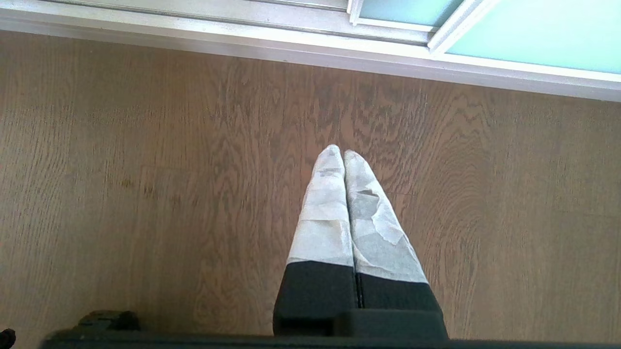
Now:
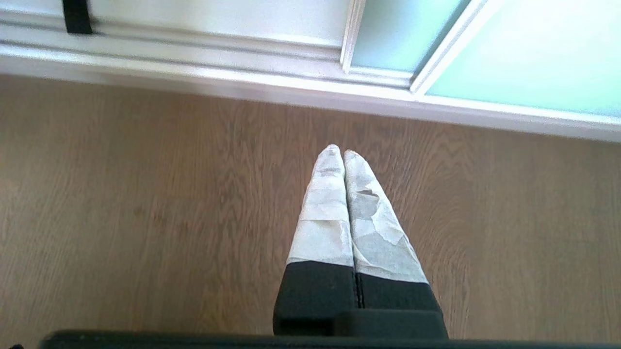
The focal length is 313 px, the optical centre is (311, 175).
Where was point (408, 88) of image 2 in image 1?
[426, 44]
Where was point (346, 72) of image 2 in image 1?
[354, 25]
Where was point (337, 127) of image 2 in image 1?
[342, 89]
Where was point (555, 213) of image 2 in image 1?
[577, 185]
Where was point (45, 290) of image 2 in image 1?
[38, 264]
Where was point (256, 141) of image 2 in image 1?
[251, 105]
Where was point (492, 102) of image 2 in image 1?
[523, 62]
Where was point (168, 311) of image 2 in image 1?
[165, 285]
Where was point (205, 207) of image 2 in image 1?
[198, 178]
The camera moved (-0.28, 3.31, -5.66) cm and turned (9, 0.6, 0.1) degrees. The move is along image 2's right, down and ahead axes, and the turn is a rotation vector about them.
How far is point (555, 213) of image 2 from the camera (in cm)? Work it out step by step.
In image 1: (577, 185)
Lens distortion: small
Without the rotation = (577, 185) rotated by (-9, -0.6, -0.1) degrees = (576, 234)
Disparity in x = 576 - 555 = 21 px
Pixels from centre = 576 - 311 = 265 px
Depth = (focal length × move right - pixels from centre × move ahead) / disparity = (313 × (-0.28) - 265 × (-5.66)) / 21 = (-87.64 - (-1499.9)) / 21 = 1412.26 / 21 = 67.3 cm
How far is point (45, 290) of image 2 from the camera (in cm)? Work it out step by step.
In image 1: (38, 264)
Lens distortion: small
Without the rotation = (38, 264) rotated by (-9, -0.6, -0.1) degrees = (16, 322)
Disparity in y = 322 - 290 = 32 px
Pixels from centre = 322 - 175 = 147 px
Depth = (focal length × move down - pixels from centre × move ahead) / disparity = (313 × 3.31 - 147 × (-5.66)) / 32 = (1036.03 - (-832.02)) / 32 = 1868.05 / 32 = 58.4 cm
